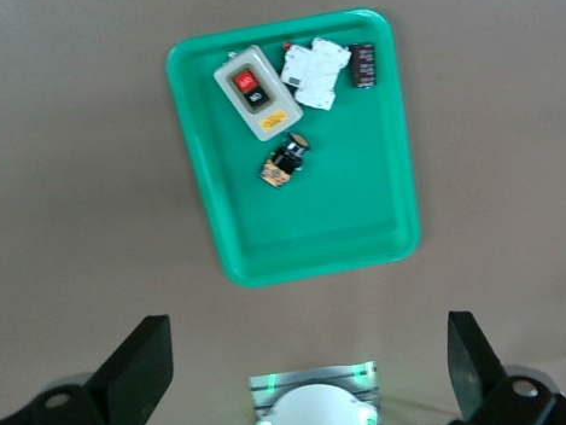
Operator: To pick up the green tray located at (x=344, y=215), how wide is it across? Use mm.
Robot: 263
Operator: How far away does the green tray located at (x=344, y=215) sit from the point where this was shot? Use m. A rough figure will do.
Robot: 0.63
